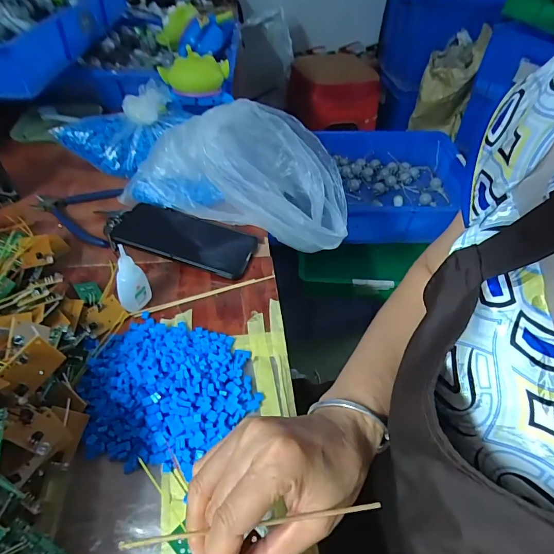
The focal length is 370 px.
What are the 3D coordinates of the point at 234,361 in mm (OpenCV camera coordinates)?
(-42, 83, 368)

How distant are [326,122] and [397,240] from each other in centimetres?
94.8

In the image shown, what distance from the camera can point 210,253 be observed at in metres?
0.562

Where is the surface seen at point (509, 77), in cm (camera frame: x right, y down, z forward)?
(98.8, -84.8, 158.8)

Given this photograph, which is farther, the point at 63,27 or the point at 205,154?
the point at 63,27

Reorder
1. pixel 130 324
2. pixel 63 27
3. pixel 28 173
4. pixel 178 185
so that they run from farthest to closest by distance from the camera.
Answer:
pixel 63 27
pixel 28 173
pixel 178 185
pixel 130 324

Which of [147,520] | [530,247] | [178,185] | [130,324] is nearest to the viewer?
[530,247]

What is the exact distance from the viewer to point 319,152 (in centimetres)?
55.6

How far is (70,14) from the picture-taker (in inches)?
31.73

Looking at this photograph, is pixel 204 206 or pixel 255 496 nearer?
pixel 255 496

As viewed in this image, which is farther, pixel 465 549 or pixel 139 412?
pixel 139 412

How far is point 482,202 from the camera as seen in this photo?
0.256 meters

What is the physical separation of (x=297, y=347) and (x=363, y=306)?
9.73 inches

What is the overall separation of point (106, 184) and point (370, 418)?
56.7cm

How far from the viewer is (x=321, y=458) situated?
209 mm

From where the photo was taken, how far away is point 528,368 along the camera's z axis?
190mm

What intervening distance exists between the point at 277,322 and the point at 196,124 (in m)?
0.270

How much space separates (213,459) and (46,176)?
60.8cm

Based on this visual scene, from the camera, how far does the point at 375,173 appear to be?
1.234m

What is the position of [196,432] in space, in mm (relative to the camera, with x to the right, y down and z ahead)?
(-68, 133, 318)

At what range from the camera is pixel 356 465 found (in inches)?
8.85

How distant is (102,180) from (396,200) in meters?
0.838

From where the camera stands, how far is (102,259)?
487 mm
